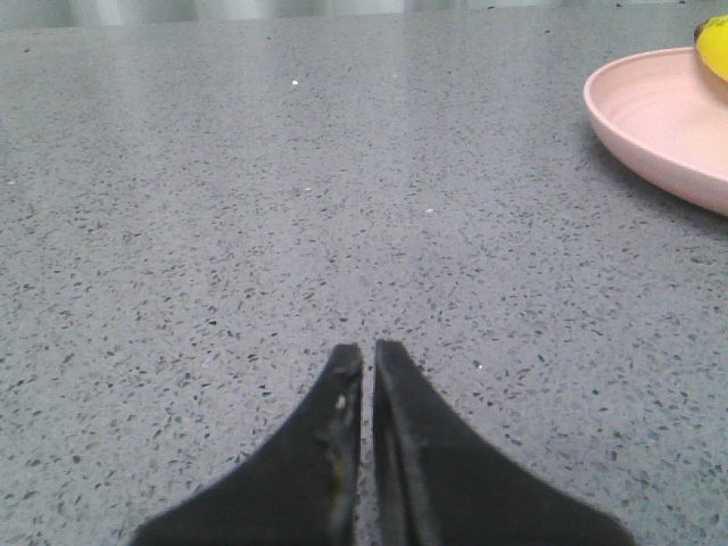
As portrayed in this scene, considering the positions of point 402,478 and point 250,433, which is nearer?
point 402,478

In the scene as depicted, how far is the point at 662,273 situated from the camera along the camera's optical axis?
0.217 m

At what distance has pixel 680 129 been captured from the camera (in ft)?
1.040

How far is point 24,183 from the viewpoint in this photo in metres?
0.299

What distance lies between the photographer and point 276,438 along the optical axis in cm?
7.5

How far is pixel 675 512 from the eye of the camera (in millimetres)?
140

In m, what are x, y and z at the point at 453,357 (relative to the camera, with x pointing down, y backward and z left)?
(0.035, -0.184, -0.029)

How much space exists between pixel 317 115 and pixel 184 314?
0.199 metres

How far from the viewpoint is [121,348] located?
19.3 centimetres

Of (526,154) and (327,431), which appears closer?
(327,431)

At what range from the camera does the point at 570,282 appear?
21.4cm

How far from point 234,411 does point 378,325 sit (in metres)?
0.057

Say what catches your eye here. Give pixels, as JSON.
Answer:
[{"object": "banana", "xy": [716, 46]}]

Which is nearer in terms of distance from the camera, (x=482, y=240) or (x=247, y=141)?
(x=482, y=240)

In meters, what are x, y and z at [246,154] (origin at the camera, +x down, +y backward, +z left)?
(-0.055, -0.321, 0.068)

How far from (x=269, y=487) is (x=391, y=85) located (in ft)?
1.246

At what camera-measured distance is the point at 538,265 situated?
224 mm

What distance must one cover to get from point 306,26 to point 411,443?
556mm
